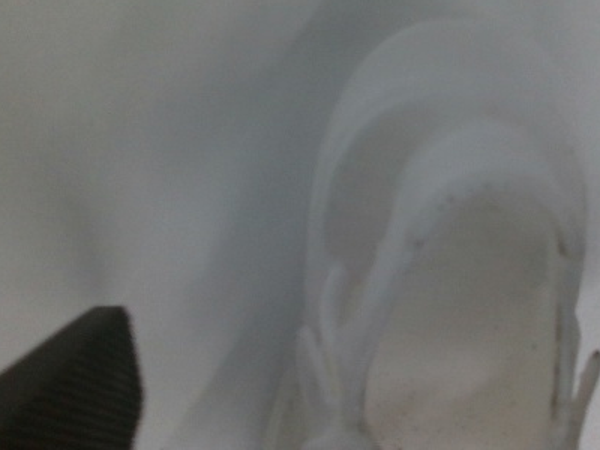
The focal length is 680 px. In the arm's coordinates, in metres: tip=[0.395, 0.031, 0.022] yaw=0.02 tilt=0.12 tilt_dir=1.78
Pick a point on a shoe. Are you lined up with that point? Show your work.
Shoe: at (453, 287)
Going straight down, the gripper lands at: (382, 307)
Offset right in the image ≈ 0.014 m
Offset up in the image ≈ 0.004 m
Image right, in the arm's axes = (cos(yaw), sin(yaw)) = (cos(0.02), sin(0.02)) = (1.000, 0.020)
Image up, in the arm's axes = (-sin(yaw), cos(yaw)) = (-0.020, 1.000)
Move = offset right × image right + offset up × image up = 0.014 × (1.000, 0.020) + 0.004 × (-0.020, 1.000) = (0.014, 0.004) m
Goal = tip + move = (0.395, 0.031) + (0.014, 0.004) = (0.409, 0.035) m
Length of the move = √(0.014² + 0.004²) = 0.015 m
Lined up (within 0.02 m)? 0.015 < 0.02, so yes
